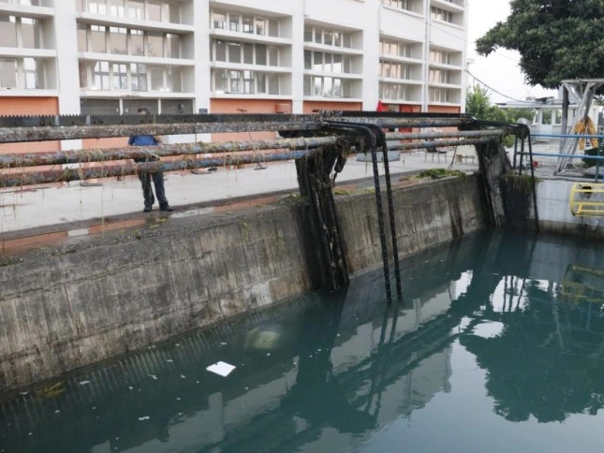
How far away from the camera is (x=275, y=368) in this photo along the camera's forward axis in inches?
306

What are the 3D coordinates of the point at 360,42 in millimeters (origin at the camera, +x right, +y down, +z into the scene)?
(2529, -7894, 26406)

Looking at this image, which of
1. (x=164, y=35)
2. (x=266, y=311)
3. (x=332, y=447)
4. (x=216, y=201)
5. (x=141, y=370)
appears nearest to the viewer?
(x=332, y=447)

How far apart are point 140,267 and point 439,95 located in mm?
28885

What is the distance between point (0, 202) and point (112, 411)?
5.70 metres

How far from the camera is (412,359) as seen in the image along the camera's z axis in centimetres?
846

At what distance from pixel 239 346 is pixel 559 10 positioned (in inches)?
657

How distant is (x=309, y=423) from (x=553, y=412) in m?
2.76

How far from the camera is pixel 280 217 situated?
1001 cm

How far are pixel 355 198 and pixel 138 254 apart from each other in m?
5.07

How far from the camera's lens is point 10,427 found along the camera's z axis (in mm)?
5952

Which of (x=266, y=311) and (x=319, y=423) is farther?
(x=266, y=311)

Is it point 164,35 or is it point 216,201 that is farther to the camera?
point 164,35

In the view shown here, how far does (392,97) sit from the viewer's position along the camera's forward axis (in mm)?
30147

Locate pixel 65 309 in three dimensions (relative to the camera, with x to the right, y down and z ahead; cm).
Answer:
(-268, 94, 693)

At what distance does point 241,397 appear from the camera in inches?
278

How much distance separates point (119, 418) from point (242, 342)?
2.31 metres

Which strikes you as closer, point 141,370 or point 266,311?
point 141,370

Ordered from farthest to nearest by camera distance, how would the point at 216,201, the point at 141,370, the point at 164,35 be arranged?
the point at 164,35, the point at 216,201, the point at 141,370

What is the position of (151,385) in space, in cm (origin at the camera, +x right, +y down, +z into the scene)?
(-172, 181, 701)

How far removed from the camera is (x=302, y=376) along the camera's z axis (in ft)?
25.2

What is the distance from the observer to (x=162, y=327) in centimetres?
791

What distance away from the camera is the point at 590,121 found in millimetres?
16857
